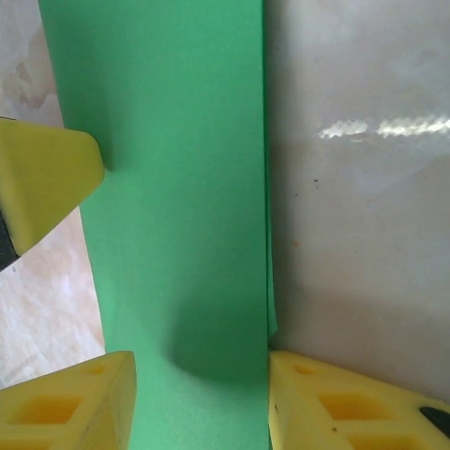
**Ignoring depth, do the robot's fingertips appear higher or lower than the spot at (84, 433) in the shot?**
The robot's fingertips are higher in the shot.

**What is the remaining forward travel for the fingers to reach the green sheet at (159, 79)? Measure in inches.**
1.3 in.

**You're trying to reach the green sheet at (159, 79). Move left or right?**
Hmm, left.

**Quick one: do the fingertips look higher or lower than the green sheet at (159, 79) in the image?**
The fingertips are lower in the image.

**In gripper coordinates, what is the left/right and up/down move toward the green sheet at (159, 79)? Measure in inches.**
It's 0.4 in to the left and 2.6 in up.

